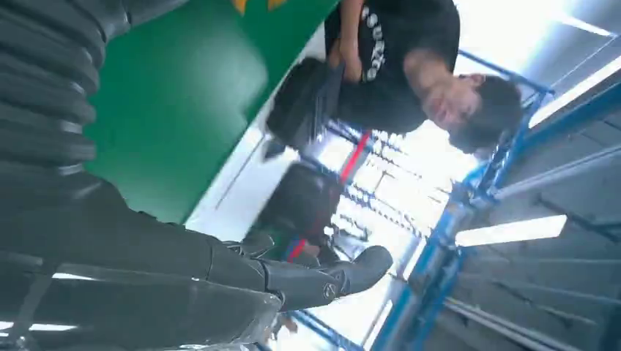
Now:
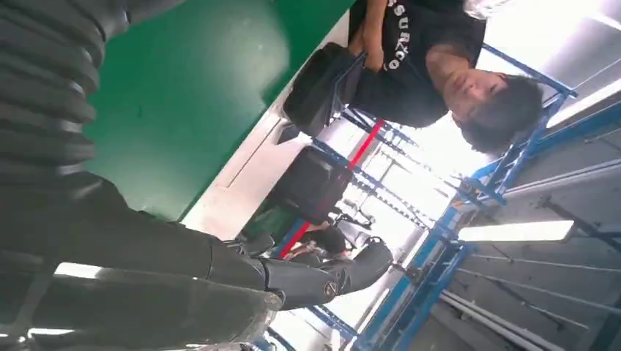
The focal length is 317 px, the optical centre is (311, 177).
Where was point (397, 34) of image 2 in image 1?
[372, 44]
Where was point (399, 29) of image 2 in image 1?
[374, 39]
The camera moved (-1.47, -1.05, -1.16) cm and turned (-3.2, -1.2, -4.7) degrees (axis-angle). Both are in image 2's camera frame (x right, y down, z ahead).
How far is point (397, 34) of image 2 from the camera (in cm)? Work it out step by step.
Match in image 1: (372, 44)
Lens distortion: small
Corrected for the turn = (372, 44) rotated by (3.2, 1.2, 4.7) degrees = (392, 28)
Shift in y = 28 - 34 = -6 px, too small to triangulate
Depth by eye ~ 99.5 cm
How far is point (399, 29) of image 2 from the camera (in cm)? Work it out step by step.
Match in image 1: (374, 39)
Lens distortion: small
Corrected for the turn = (374, 39) rotated by (3.2, 1.2, 4.7) degrees = (395, 23)
Shift in y = 23 - 29 = -6 px, too small to triangulate
Depth by eye ~ 99.0 cm
